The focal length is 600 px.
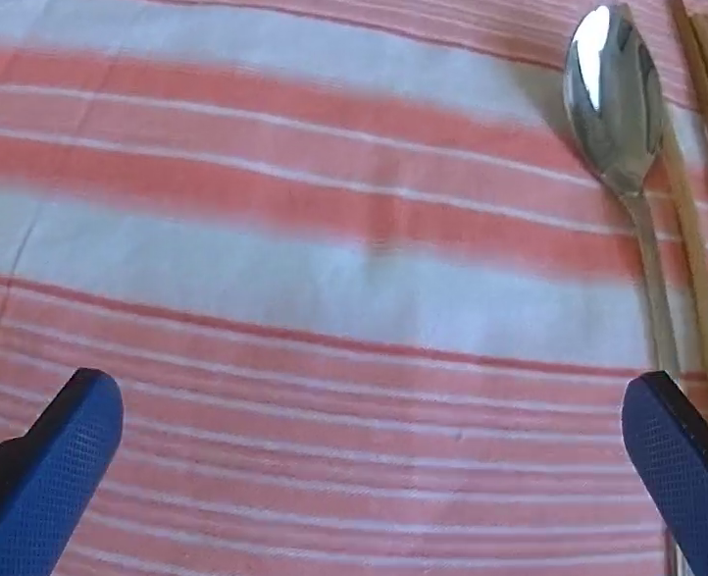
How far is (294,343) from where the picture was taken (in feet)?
0.493

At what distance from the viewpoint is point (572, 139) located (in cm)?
19.0

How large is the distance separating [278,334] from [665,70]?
0.610 ft

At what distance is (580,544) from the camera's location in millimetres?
141

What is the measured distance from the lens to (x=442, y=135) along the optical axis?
0.181 m

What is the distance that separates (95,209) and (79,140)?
0.078 ft

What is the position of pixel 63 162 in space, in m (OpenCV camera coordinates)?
(-0.083, -0.034, 0.156)

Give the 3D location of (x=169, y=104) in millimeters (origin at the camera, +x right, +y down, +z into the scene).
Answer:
(-56, -53, 169)

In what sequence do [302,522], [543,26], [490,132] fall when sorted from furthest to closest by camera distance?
[543,26] > [490,132] > [302,522]

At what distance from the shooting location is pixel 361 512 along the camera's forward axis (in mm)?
137

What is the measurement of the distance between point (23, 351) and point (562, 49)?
0.672 feet

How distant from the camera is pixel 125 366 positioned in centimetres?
14.0

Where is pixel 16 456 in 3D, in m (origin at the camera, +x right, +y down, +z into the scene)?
(-0.052, 0.028, 0.082)

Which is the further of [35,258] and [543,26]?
[543,26]

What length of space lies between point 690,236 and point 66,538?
0.193 meters

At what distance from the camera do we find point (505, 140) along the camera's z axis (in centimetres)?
18.4

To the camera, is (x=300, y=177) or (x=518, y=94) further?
(x=518, y=94)

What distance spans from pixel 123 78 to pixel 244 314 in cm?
8.5

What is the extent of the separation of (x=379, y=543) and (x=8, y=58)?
7.12 inches

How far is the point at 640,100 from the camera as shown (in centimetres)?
17.9

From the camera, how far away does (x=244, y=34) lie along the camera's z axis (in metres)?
0.182

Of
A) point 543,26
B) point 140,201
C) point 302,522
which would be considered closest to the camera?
point 302,522

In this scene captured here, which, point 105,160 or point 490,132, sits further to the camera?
point 490,132
